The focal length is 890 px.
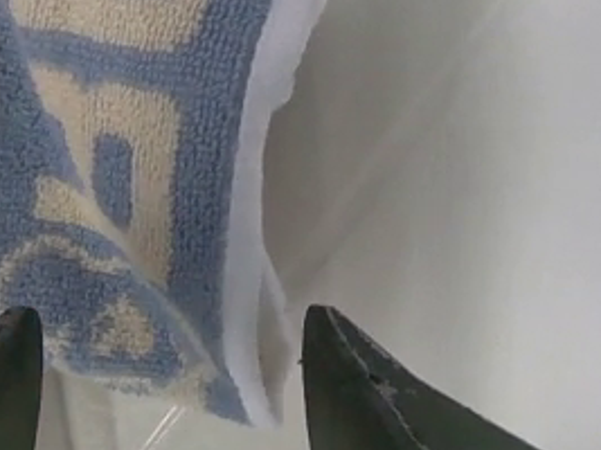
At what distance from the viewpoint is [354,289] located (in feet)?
0.621

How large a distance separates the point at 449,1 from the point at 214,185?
60mm

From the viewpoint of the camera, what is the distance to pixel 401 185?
18.4 centimetres

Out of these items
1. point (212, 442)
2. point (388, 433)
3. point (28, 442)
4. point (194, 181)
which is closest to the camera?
point (388, 433)

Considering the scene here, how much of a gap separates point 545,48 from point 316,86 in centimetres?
4.5

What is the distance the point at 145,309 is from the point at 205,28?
5.4cm

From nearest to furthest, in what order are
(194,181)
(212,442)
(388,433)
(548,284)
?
(388,433)
(194,181)
(548,284)
(212,442)

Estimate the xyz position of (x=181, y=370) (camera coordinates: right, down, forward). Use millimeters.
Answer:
(-23, 28, 168)

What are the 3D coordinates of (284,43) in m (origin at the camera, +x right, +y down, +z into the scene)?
(-0.003, -0.032, 0.155)

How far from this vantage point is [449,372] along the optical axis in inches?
7.35

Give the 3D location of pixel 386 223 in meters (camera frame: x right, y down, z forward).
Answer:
(0.017, 0.000, 0.186)

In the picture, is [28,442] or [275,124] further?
[275,124]

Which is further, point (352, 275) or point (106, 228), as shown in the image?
point (352, 275)

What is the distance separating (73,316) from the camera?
0.554ft

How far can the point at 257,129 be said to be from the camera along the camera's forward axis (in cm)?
15.7

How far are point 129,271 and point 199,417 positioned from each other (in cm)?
5.1

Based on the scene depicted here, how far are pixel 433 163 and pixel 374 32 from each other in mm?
29

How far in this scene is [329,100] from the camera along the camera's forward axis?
7.33 inches

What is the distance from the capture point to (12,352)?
11.8 centimetres

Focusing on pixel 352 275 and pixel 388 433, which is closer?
pixel 388 433

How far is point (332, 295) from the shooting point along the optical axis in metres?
0.191

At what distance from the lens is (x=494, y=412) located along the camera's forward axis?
18.5 centimetres

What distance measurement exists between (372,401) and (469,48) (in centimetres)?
9.5
